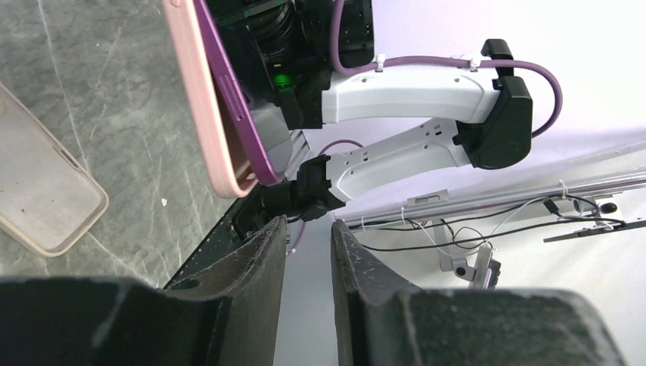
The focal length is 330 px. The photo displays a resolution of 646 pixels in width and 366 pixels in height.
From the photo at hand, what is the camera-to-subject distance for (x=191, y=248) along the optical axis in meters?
0.409

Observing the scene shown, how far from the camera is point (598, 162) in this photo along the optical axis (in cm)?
77.1

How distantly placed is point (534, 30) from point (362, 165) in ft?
1.590

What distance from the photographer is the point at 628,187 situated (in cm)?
68.0

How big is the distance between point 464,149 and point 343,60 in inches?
7.75

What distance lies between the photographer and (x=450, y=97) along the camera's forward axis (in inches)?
13.03

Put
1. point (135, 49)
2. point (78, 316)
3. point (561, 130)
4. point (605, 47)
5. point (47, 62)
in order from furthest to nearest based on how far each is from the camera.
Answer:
point (561, 130), point (605, 47), point (135, 49), point (47, 62), point (78, 316)

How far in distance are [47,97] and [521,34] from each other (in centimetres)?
76.5

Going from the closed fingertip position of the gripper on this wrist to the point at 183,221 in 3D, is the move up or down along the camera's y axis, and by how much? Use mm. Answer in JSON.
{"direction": "down", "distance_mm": 28}

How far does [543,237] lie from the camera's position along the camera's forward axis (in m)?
0.986

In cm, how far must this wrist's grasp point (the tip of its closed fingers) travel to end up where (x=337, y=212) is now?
77.2

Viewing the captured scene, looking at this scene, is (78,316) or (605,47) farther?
(605,47)

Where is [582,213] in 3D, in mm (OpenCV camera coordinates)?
(572, 62, 714)

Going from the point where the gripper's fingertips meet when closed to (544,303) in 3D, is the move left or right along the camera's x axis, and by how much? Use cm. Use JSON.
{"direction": "right", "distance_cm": 2.9}

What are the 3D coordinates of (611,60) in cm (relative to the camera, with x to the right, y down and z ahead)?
(58.3, -25.0, 65.5)

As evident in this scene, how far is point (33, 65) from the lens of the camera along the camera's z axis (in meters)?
0.284

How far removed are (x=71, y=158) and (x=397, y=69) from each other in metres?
0.315

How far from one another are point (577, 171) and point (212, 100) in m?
0.930

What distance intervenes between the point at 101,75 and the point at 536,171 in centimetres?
88.7

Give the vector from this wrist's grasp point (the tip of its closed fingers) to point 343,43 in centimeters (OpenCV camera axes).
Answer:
(2.4, -13.9, 13.2)

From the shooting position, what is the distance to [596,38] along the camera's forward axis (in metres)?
0.637

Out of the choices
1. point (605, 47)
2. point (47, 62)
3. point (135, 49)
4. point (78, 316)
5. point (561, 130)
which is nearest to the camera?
point (78, 316)

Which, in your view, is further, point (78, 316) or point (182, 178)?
point (182, 178)

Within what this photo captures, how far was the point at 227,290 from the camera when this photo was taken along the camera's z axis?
2.71 inches

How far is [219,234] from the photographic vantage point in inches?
18.19

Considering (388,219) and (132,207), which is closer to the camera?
(132,207)

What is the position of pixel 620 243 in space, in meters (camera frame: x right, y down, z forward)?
(0.882, 0.173, 0.961)
